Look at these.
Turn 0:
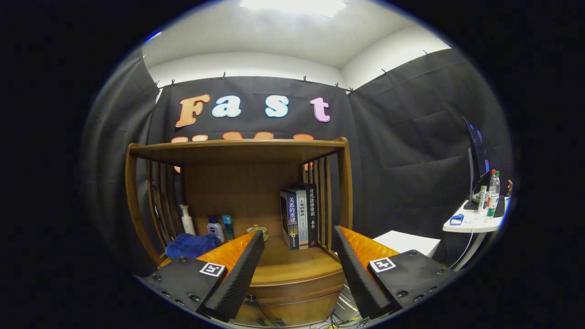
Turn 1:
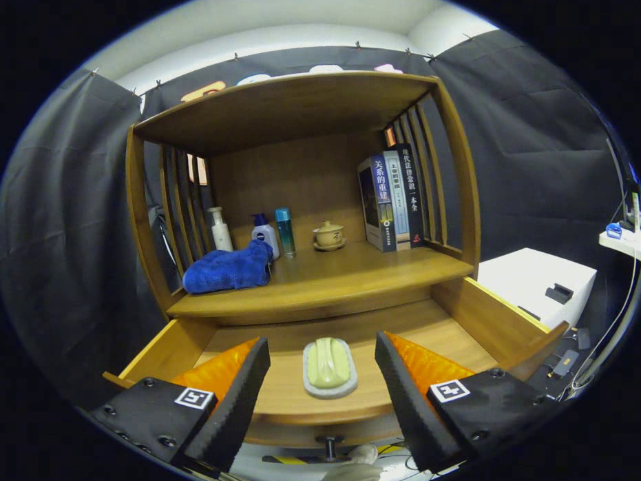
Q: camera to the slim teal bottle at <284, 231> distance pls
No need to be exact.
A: 55 cm.
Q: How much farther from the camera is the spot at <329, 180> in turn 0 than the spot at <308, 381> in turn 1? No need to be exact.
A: 17 cm.
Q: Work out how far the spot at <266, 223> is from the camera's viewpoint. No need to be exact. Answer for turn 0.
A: 59 cm.
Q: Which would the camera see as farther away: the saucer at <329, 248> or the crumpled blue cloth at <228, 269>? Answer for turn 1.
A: The saucer.
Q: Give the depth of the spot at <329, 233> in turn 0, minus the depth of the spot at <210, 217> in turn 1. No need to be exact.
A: -14 cm.
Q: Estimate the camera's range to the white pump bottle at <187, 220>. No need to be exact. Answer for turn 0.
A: 42 cm.
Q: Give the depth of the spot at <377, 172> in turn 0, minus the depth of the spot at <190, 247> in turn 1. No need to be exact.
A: 69 cm.
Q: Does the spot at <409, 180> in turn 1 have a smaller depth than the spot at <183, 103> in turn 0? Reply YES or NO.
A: YES.
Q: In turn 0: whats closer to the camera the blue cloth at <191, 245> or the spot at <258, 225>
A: The blue cloth at <191, 245>.
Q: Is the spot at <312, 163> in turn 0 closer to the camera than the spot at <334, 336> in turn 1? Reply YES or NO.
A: NO.
